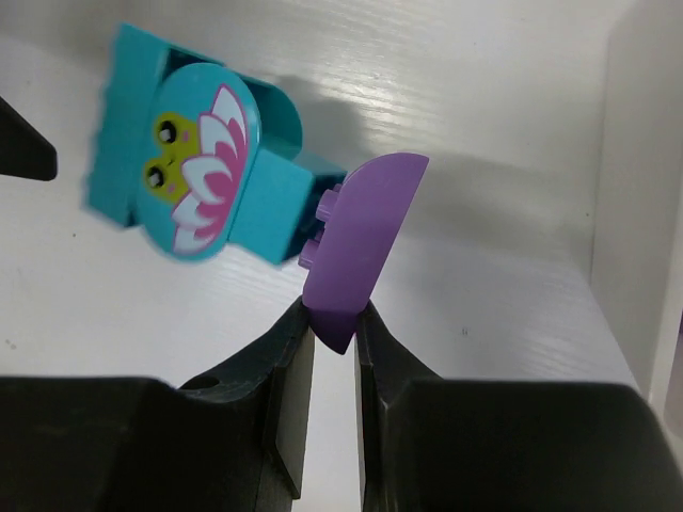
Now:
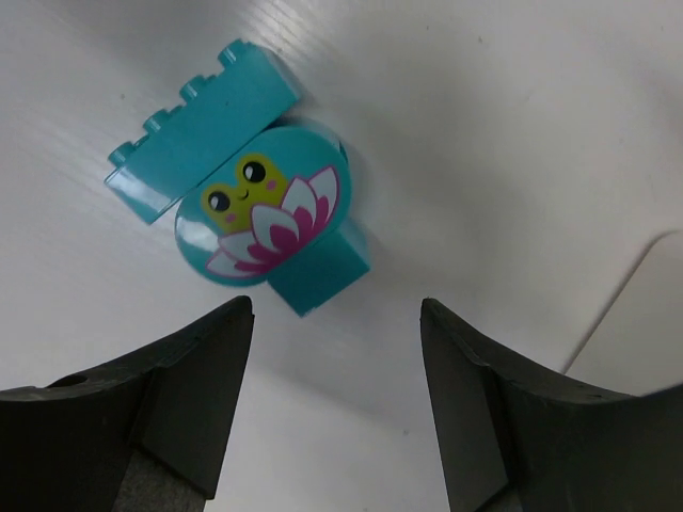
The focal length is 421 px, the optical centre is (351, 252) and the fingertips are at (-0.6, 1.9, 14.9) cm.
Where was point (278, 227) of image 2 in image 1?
[209, 175]
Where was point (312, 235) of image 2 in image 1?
[240, 165]
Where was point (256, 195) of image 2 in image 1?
[179, 154]
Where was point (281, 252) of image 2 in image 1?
[224, 200]
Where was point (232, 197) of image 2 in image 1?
[162, 167]
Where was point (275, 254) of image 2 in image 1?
[220, 204]
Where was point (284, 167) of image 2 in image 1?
[186, 111]
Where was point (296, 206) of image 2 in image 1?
[213, 144]
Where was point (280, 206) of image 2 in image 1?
[201, 152]
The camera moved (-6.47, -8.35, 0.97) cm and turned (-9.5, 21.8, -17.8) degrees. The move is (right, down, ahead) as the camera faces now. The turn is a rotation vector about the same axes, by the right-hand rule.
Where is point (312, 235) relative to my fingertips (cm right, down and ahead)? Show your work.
Match in image 1: (240, 165)
Lens distortion: small
With the camera's turn undone = (240, 165) rotated by (9.5, -21.8, 17.8) degrees = (84, -3)
Disparity in y = -3 - 235 = -238 px
Pixels from centre = -3 - 252 = -255 px
Depth = (focal length * move down - pixels from centre * move ahead) / disparity = (421 * (-8.35) - (-255) * 0.97) / (-238) = (-3515.35 - (-247.35)) / (-238) = -3268 / (-238) = 13.7 cm
Right of the camera = (x - centre x) * depth / focal length = (312 - 351) * 13.7 / 421 = -1.3 cm
Down from the camera = (y - centre y) * depth / focal length = (235 - 252) * 13.7 / 421 = -0.6 cm
Offset = (right, down, depth) - fingertips = (-1.3, -0.6, 13.7) - (-0.6, 1.9, 14.9) = (-0.7, -2.5, -1.2) cm
Would closing now pinch that exact spot? no
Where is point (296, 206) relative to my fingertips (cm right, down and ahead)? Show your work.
Match in image 1: (213, 144)
Lens distortion: small
With the camera's turn undone = (213, 144) rotated by (9.5, -21.8, 17.8) degrees = (51, -49)
Disparity in y = -49 - 206 = -255 px
Pixels from centre = -49 - 252 = -301 px
Depth = (focal length * move down - pixels from centre * move ahead) / disparity = (421 * (-8.35) - (-301) * 0.97) / (-255) = (-3515.35 - (-291.97)) / (-255) = -3223.38 / (-255) = 12.6 cm
Right of the camera = (x - centre x) * depth / focal length = (296 - 351) * 12.6 / 421 = -1.6 cm
Down from the camera = (y - centre y) * depth / focal length = (206 - 252) * 12.6 / 421 = -1.4 cm
Offset = (right, down, depth) - fingertips = (-1.6, -1.4, 12.6) - (-0.6, 1.9, 14.9) = (-1.0, -3.3, -2.3) cm
Would closing now pinch that exact spot? no
